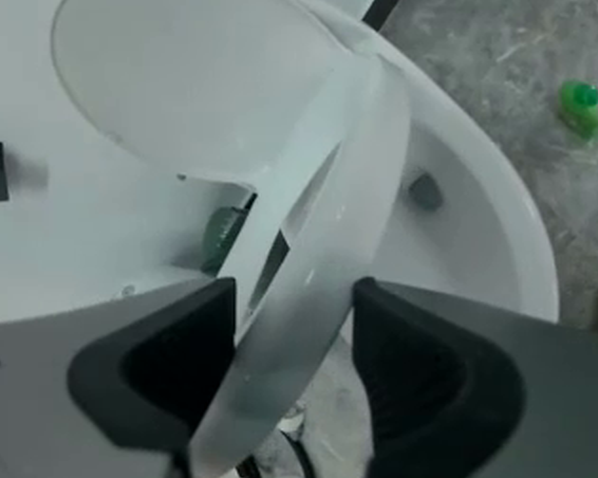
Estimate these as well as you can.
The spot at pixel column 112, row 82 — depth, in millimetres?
337

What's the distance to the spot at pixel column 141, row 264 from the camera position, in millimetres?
1393

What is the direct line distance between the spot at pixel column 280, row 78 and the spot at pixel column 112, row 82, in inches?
10.5

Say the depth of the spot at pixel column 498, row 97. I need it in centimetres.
55.9

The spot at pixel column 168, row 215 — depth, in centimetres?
114.8

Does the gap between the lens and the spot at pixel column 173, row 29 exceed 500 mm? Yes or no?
No

